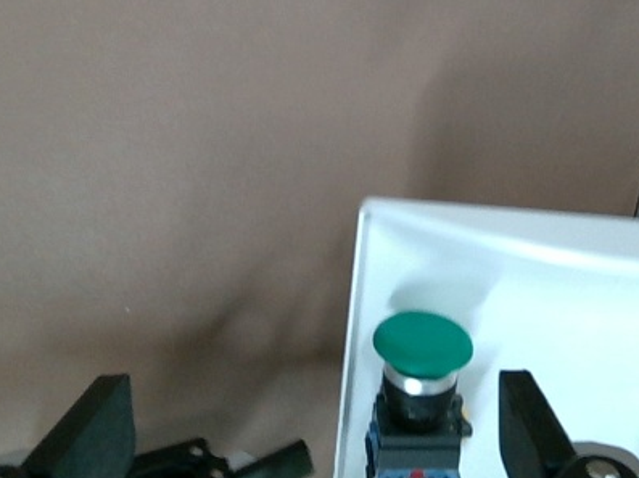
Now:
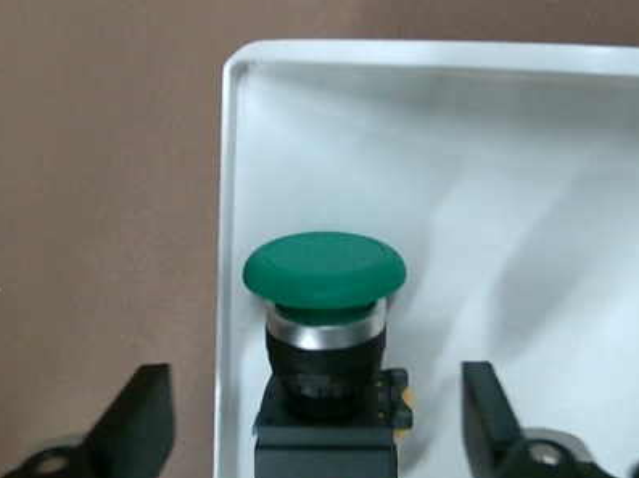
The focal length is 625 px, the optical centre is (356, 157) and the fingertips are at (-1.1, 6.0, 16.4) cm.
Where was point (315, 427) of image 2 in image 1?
[413, 436]
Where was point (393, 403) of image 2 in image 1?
[459, 419]
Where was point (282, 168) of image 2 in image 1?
[393, 273]
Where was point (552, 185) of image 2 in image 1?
[561, 286]
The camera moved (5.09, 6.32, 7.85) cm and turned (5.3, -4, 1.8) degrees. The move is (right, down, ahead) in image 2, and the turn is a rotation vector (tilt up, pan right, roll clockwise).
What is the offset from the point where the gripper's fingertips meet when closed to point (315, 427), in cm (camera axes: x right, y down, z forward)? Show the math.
Same point in image 1: (413, 436)
Lens distortion: small
Corrected for the turn = (413, 436) rotated by (-5.3, 4, -1.8) degrees = (471, 509)
Shift in x = 471 - 315 = 156 px
Pixels from centre = 471 - 356 = 115 px
Depth = (focal length * move right - pixels from centre * move ahead) / shift = (625 * 5.09 - 115 * 7.85) / 156 = (3181.25 - 902.75) / 156 = 2278.5 / 156 = 14.6 cm
Right of the camera = (x - centre x) * depth / focal length = (315 - 356) * 14.6 / 625 = -1.0 cm
Down from the camera = (y - centre y) * depth / focal length = (427 - 157) * 14.6 / 625 = 6.3 cm
Offset = (right, down, depth) - fingertips = (-1.0, 6.3, 14.6) - (-1.1, 6.0, 16.4) = (0.1, 0.3, -1.8) cm
Is that point where the fingertips would close? yes
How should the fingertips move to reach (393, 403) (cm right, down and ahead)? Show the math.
Same point in image 1: (459, 419)
Lens distortion: small
Corrected for the turn = (459, 419) rotated by (-5.3, 4, -1.8) degrees = (520, 490)
Shift in x = 520 - 393 = 127 px
Pixels from centre = 520 - 356 = 164 px
Depth = (focal length * move right - pixels from centre * move ahead) / shift = (625 * 5.09 - 164 * 7.85) / 127 = (3181.25 - 1287.4) / 127 = 1893.85 / 127 = 14.9 cm
Right of the camera = (x - centre x) * depth / focal length = (393 - 356) * 14.9 / 625 = 0.9 cm
Down from the camera = (y - centre y) * depth / focal length = (403 - 157) * 14.9 / 625 = 5.9 cm
Offset = (right, down, depth) - fingertips = (0.9, 5.9, 14.9) - (-1.1, 6.0, 16.4) = (2.0, -0.1, -1.5) cm
Is that point where the fingertips would close? yes
